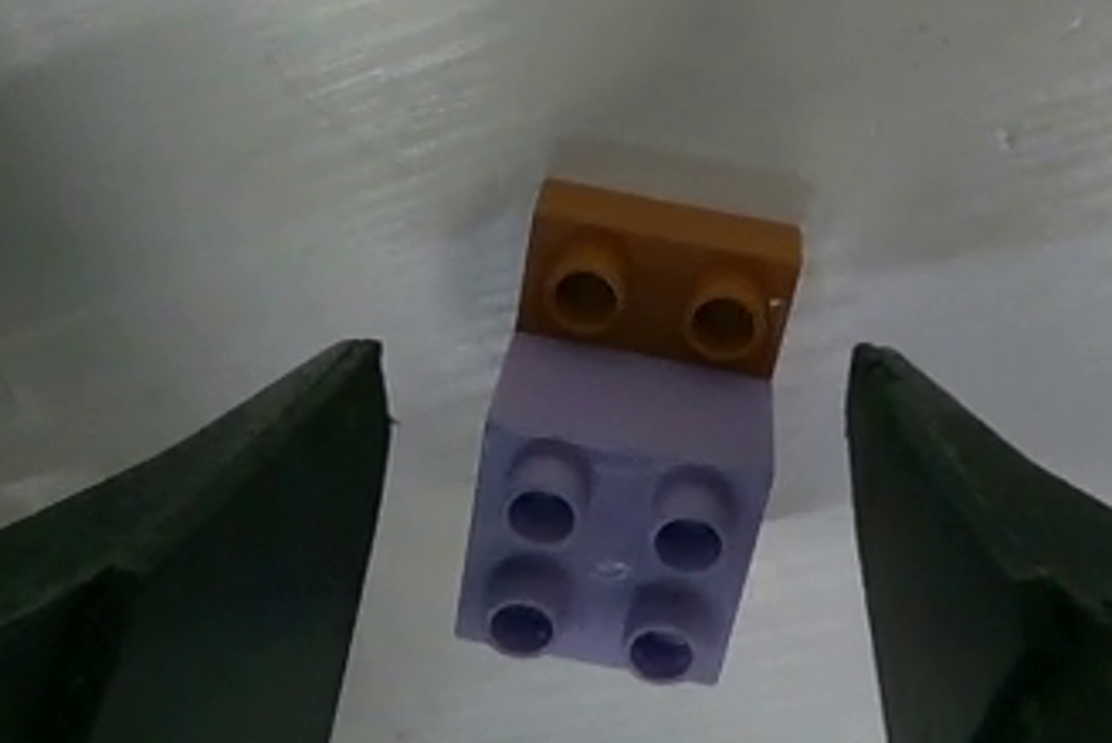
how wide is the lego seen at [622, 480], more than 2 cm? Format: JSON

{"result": true}

